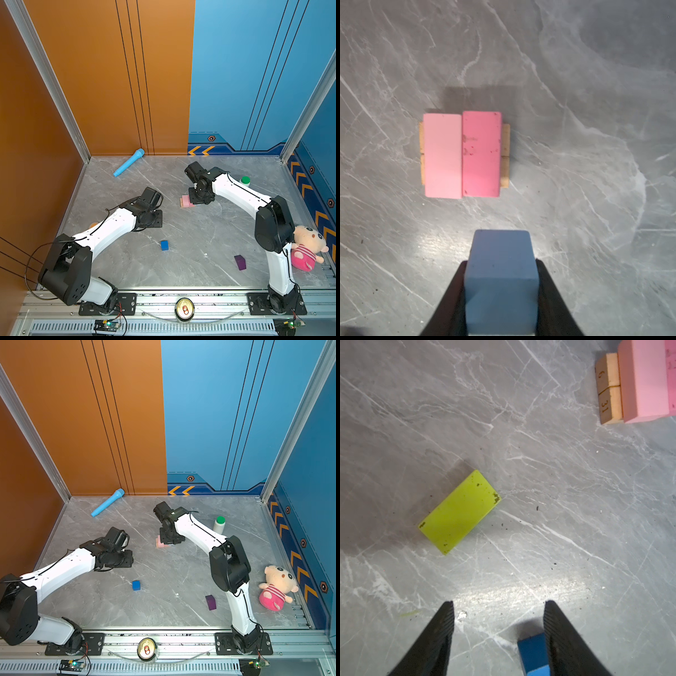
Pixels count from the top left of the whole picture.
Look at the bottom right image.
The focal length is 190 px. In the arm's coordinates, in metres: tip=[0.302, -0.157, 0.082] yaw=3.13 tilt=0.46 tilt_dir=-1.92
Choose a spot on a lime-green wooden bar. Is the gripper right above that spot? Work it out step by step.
Lime-green wooden bar: at (459, 512)
Spot straight below the gripper: (484, 564)
Offset right in the image ≈ -0.021 m
Offset up in the image ≈ 0.045 m
Image right, in the arm's axes = (cos(yaw), sin(yaw)) = (cos(3.13), sin(3.13)) = (-1.000, 0.012)
Image up, in the arm's axes = (-sin(yaw), cos(yaw)) = (-0.012, -1.000)
Move = offset right * image right + offset up * image up = -0.021 * (-1.000, 0.012) + 0.045 * (-0.012, -1.000) = (0.020, -0.045) m
Target = tip + move = (0.302, -0.157) + (0.020, -0.045) = (0.322, -0.202) m
Length of the move = sqrt(0.020^2 + (-0.045)^2) = 0.049 m
Lined up (within 0.02 m)? 0.049 >= 0.02, so no
